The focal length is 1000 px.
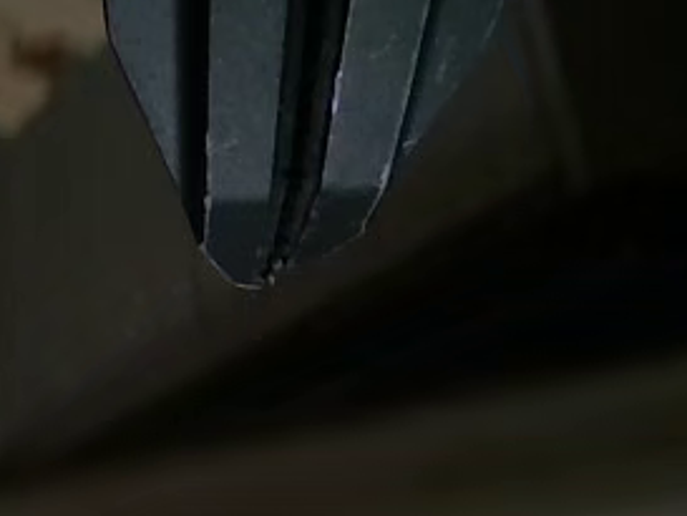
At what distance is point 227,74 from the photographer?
0.076 meters

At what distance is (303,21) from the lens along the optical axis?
2.95 inches

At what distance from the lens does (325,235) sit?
0.093 metres

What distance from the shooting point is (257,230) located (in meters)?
0.092
